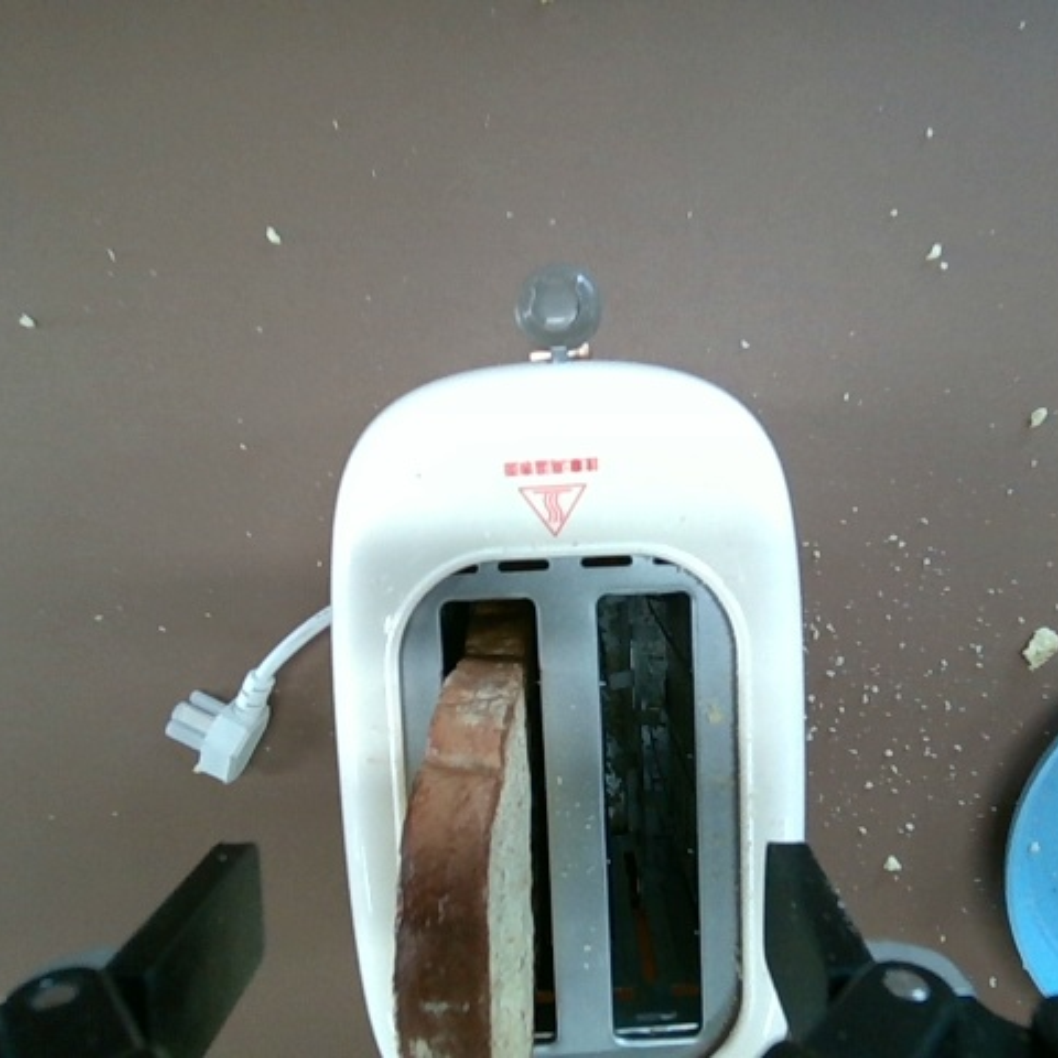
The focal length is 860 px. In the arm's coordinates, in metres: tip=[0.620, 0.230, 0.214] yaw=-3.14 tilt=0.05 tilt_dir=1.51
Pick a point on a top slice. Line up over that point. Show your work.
Top slice: pixel (468, 860)
Going straight down, the gripper lands at: (524, 798)
Offset right in the image ≈ -0.009 m
Offset up in the image ≈ -0.001 m
Image right, in the arm's axes = (cos(yaw), sin(yaw)) = (cos(-3.14), sin(-3.14)) = (-1.000, -0.002)
Image up, in the arm's axes = (-sin(yaw), cos(yaw)) = (0.002, -1.000)
Move = offset right × image right + offset up × image up = -0.009 × (-1.000, -0.002) + (-0.001) × (0.002, -1.000) = (0.009, 0.001) m
New position = tip + move = (0.620, 0.230) + (0.009, 0.001) = (0.629, 0.231) m
Distance to move = √(0.009² + 0.001²) = 0.009 m
Lined up already (within 0.02 m)? 0.009 < 0.02, so yes
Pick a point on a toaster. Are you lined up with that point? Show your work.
Toaster: pixel (563, 472)
Going straight down, the gripper lands at: (524, 798)
Offset right in the image ≈ 0.009 m
Offset up in the image ≈ 0.071 m
Image right, in the arm's axes = (cos(yaw), sin(yaw)) = (cos(-3.14), sin(-3.14)) = (-1.000, -0.002)
Image up, in the arm's axes = (-sin(yaw), cos(yaw)) = (0.002, -1.000)
Move = offset right × image right + offset up × image up = 0.009 × (-1.000, -0.002) + 0.071 × (0.002, -1.000) = (-0.009, -0.071) m
New position = tip + move = (0.620, 0.230) + (-0.009, -0.071) = (0.611, 0.159) m
Distance to move = √((-0.009)² + (-0.071)²) = 0.072 m
Lined up (within 0.02 m)? 0.072 ≥ 0.02, so no
